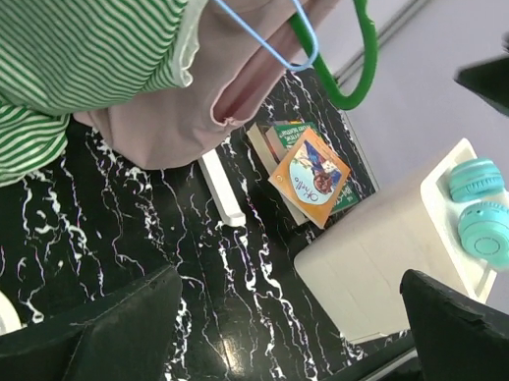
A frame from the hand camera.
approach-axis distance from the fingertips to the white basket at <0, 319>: 68 millimeters
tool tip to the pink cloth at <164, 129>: 404 millimeters
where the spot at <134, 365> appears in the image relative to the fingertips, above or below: below
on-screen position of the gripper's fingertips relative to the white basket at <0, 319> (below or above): above
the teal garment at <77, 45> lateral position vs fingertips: 213 millimeters to the left
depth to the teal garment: 364 millimeters
